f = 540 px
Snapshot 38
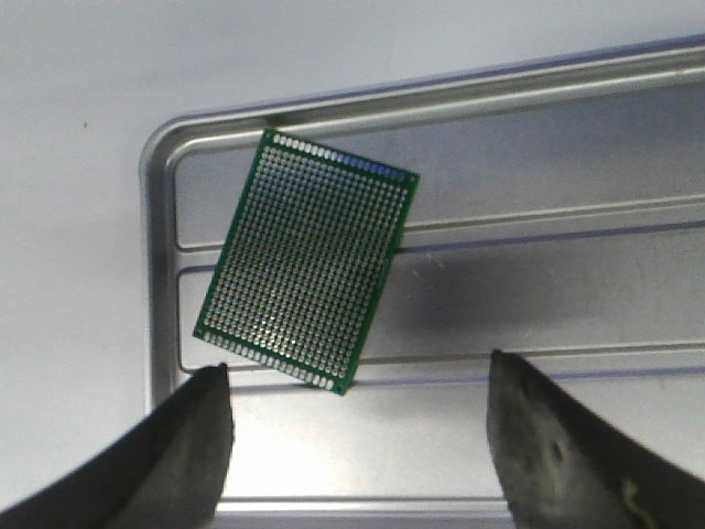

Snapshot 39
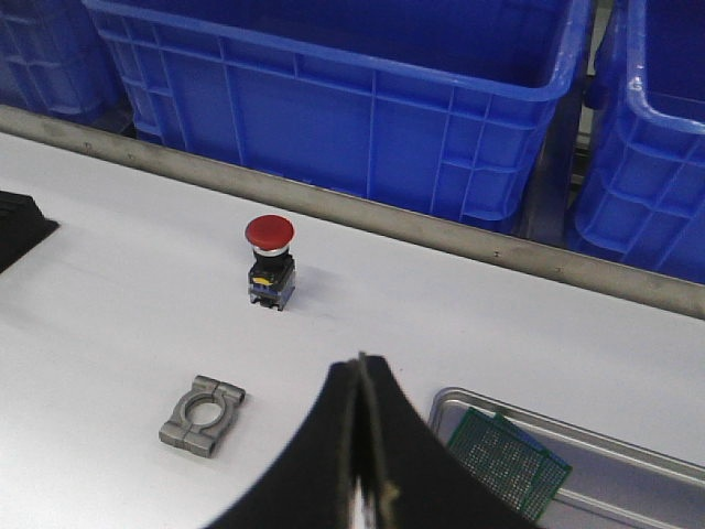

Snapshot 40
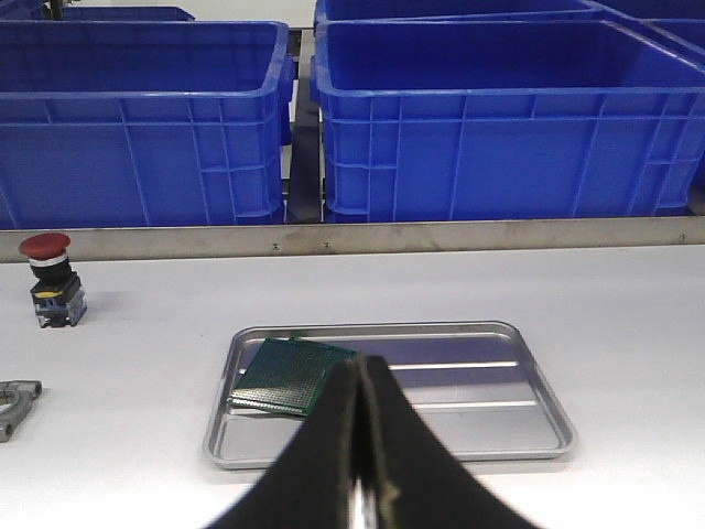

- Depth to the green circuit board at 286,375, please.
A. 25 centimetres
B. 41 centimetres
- B. 41 centimetres
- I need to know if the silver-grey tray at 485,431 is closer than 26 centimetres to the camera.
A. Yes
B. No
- B. No
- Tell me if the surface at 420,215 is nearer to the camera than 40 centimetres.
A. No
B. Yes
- A. No
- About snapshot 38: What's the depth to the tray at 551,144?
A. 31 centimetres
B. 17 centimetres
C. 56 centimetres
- B. 17 centimetres
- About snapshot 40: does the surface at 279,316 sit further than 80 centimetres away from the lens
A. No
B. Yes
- A. No
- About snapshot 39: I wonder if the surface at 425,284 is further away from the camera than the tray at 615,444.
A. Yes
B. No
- A. Yes
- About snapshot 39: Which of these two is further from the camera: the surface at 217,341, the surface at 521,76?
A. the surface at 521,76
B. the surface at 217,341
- A. the surface at 521,76
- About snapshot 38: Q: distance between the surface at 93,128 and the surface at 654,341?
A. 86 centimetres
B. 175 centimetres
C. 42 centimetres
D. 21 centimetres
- D. 21 centimetres
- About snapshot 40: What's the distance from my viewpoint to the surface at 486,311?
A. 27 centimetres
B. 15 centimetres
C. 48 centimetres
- C. 48 centimetres
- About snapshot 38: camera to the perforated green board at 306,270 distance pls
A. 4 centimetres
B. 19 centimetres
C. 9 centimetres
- B. 19 centimetres
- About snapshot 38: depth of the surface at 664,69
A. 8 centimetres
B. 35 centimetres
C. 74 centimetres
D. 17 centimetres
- D. 17 centimetres
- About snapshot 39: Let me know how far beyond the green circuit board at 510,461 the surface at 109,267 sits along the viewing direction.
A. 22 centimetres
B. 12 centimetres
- B. 12 centimetres
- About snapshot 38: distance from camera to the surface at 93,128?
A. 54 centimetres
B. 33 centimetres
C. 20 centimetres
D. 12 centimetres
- C. 20 centimetres
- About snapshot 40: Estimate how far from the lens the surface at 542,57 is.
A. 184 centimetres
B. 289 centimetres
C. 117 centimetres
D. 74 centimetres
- D. 74 centimetres
